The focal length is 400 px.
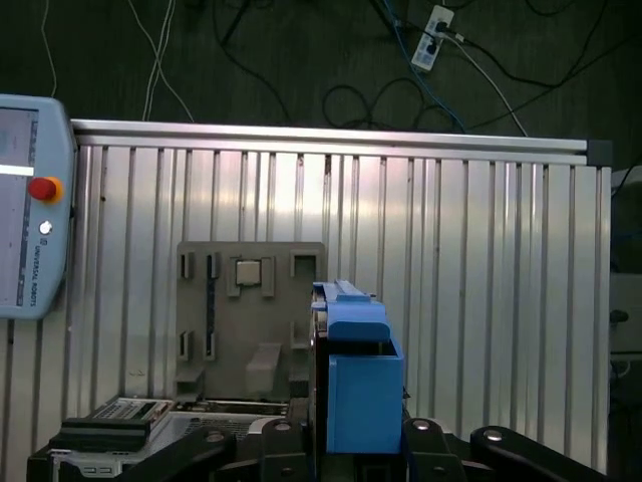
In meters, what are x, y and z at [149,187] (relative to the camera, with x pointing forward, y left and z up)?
(0.566, 0.241, 0.083)

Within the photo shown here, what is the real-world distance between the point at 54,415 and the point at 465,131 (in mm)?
1409

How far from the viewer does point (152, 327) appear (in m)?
0.560

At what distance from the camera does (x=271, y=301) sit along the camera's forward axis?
21.88 inches

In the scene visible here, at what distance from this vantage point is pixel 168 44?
140.8 centimetres

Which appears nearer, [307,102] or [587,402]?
[587,402]

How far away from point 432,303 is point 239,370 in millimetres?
289

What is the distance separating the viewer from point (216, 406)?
0.527 meters

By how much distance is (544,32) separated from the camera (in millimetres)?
1440

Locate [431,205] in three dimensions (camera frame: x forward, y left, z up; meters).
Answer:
(0.576, -0.164, 0.058)

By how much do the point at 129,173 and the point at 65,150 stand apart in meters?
0.082

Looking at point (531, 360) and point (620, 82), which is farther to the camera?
point (620, 82)

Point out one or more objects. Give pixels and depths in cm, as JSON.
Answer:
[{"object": "teach pendant", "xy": [25, 201], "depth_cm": 52.4}]

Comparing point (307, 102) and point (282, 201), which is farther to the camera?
point (307, 102)

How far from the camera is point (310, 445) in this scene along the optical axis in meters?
0.111

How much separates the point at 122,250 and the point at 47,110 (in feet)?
0.678

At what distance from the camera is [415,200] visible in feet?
1.889

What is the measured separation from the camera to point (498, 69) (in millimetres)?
1431
